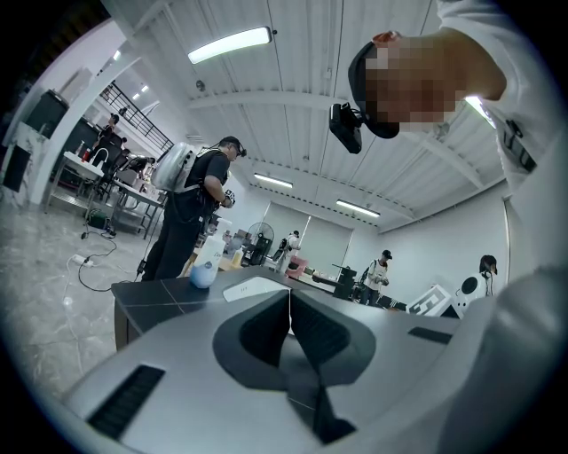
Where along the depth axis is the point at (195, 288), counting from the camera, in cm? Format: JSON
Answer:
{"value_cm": 27.0}
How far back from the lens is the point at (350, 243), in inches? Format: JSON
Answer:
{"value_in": 168.9}
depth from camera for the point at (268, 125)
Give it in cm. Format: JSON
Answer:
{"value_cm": 211.9}
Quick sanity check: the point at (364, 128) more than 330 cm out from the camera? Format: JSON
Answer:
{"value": false}
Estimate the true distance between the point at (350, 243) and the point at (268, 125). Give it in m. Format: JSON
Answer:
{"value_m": 4.129}
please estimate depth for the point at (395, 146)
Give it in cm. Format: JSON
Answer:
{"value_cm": 151.7}
